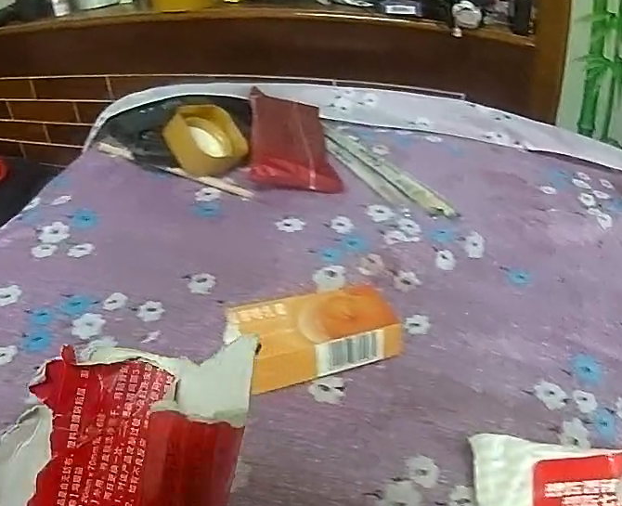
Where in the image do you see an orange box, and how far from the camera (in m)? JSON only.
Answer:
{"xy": [315, 334], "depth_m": 0.335}

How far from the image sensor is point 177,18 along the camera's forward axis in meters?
0.856

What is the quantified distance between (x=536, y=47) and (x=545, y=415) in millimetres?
666

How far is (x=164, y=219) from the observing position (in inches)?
18.81

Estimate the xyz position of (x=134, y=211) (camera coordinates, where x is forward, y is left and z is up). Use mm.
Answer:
(489, 153, 40)

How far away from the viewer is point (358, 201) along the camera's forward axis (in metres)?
0.514

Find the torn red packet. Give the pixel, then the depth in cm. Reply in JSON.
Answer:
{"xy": [133, 472], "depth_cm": 11.0}

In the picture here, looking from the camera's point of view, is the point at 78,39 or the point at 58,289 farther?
the point at 78,39

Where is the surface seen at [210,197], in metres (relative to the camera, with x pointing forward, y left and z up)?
(0.510, 0.088, 0.051)

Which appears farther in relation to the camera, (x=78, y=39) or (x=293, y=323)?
(x=78, y=39)

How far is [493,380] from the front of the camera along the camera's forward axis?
34.7 centimetres

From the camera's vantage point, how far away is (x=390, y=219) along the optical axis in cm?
49.3

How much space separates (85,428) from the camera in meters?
0.120

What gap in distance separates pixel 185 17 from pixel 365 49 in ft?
0.921

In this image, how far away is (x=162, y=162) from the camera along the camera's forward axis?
0.535 metres

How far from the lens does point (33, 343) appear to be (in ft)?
1.156

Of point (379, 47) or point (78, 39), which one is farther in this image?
point (78, 39)

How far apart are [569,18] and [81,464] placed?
0.910m

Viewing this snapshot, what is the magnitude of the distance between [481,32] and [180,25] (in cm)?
46.3
